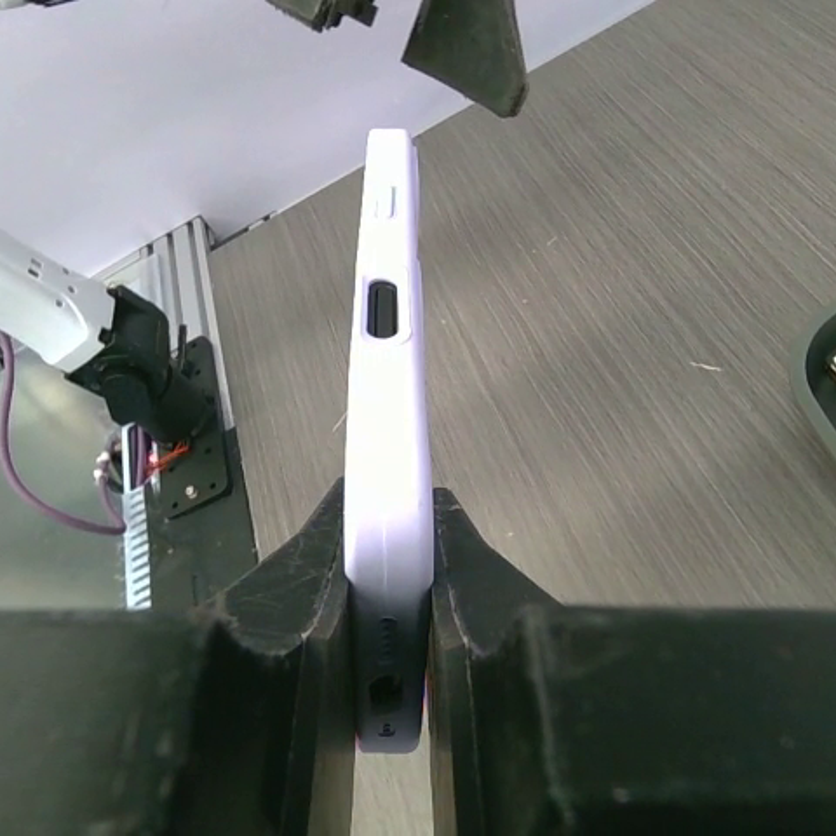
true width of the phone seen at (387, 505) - 1 centimetre.
